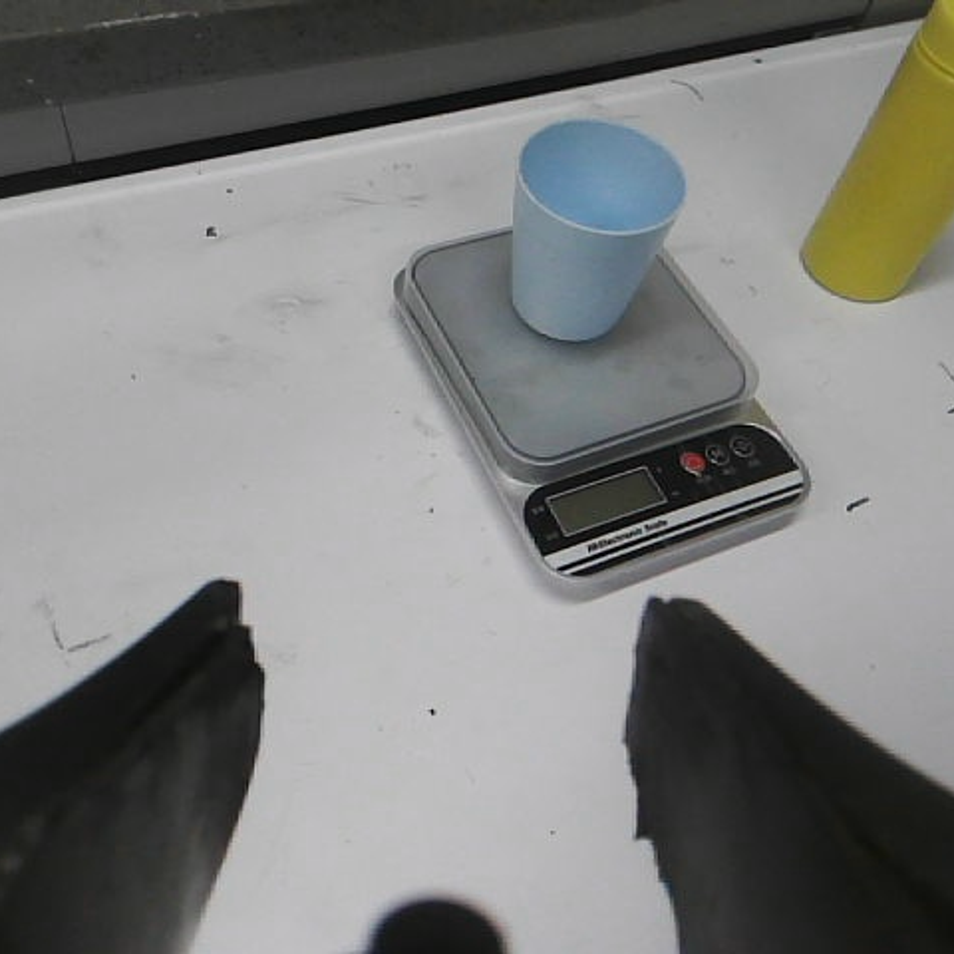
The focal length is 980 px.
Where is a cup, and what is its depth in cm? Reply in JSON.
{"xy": [599, 189], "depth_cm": 45.9}
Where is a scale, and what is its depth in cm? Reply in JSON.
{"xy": [631, 452], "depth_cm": 46.1}
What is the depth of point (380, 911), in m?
0.357
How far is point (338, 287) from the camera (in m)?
0.534
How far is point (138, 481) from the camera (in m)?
0.448
